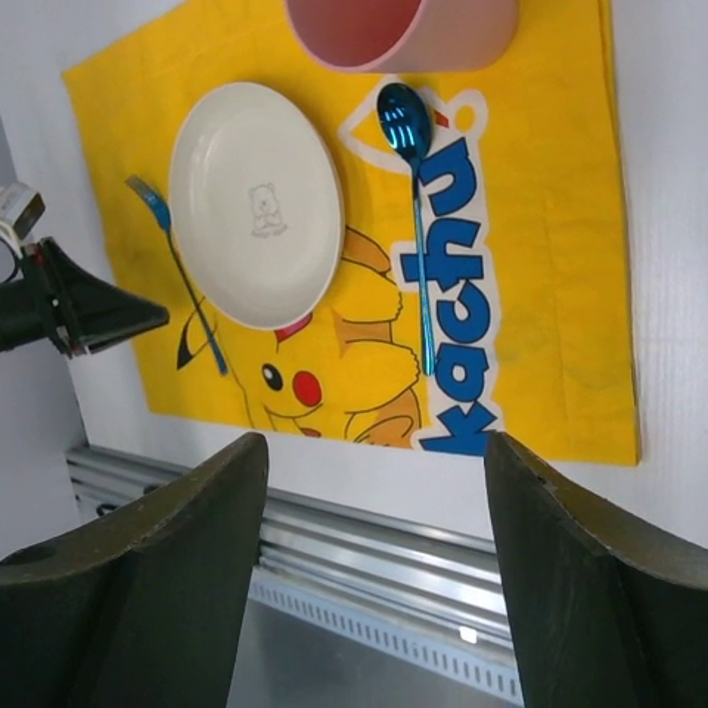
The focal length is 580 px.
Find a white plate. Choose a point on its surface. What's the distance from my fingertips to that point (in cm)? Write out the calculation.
Where the fingertips would meet: at (374, 437), depth ~ 14.9 cm
White plate: at (257, 207), depth ~ 49.9 cm
Forward = object depth - fingertip depth = 49.9 - 14.9 = 35.0 cm
Right of the fingertips ~ -11.0 cm
Down from the fingertips ~ -15.1 cm
Total distance = sqrt(forward**2 + right**2 + down**2) = sqrt(35.0**2 + (-11.0)**2 + (-15.1)**2) = 39.7 cm
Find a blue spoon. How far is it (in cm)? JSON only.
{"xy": [400, 109], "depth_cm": 38.0}
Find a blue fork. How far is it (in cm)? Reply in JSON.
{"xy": [151, 198], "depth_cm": 57.4}
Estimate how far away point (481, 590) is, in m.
0.49
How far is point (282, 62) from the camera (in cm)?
44.4
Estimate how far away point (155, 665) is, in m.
0.07
